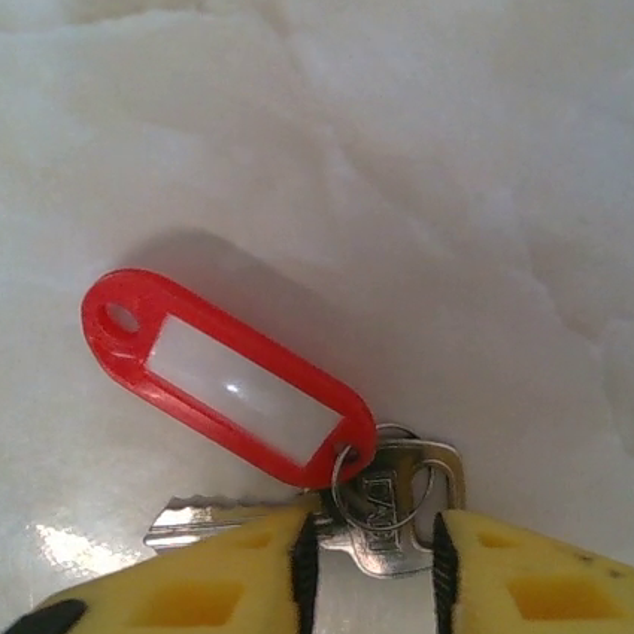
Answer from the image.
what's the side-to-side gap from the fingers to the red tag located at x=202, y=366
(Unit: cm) 2.8 cm left
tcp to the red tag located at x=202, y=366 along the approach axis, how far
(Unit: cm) 1.2 cm
